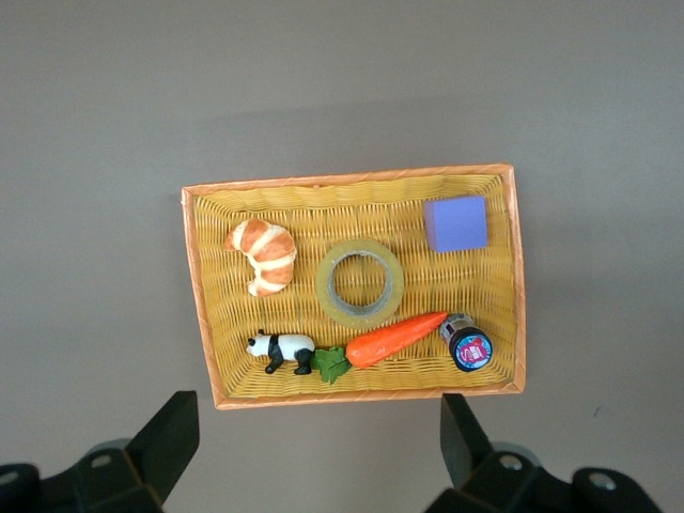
For the tape versus the basket near (326,211) in the camera frame, the vertical direction is down.
In image coordinates, the tape lies on the following side of the gripper: right.
